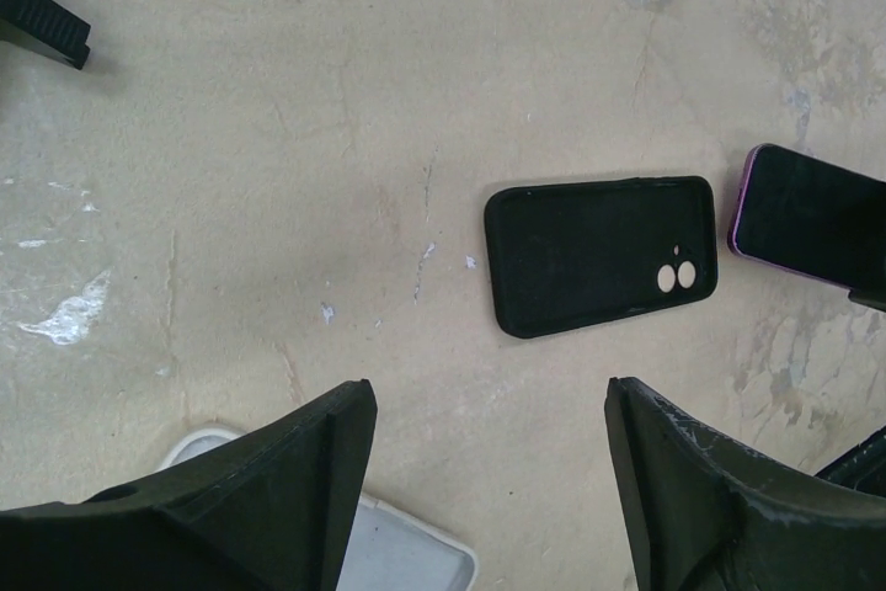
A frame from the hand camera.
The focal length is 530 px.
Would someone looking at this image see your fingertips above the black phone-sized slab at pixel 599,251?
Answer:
No.
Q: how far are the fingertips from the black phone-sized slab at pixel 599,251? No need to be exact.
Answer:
The fingertips are 0.16 m from the black phone-sized slab at pixel 599,251.
